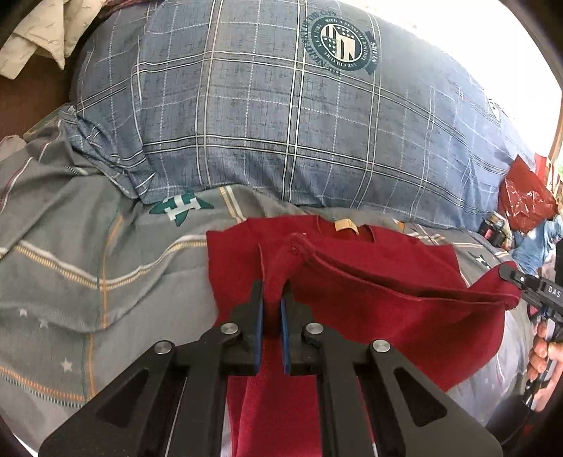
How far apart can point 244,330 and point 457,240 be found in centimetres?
58.1

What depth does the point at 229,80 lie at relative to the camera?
0.927ft

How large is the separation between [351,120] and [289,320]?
365mm

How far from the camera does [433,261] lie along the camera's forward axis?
0.279 meters

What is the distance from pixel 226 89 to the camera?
288 mm

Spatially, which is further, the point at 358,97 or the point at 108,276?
the point at 358,97

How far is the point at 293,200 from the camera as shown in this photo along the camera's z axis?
39.5 centimetres

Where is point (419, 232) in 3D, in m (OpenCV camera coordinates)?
(0.319, 0.003, 0.392)

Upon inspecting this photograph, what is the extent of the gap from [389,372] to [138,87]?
0.425m

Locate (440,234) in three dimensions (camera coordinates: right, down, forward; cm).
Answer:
(41.0, 0.9, 40.9)

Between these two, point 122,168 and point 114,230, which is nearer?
point 114,230

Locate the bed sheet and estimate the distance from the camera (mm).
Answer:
(88, 267), 200 mm

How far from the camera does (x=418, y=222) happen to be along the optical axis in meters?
0.424

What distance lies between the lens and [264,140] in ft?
1.074

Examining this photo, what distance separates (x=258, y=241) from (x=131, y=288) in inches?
6.85

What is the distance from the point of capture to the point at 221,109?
11.78 inches

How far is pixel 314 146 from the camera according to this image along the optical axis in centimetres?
34.1
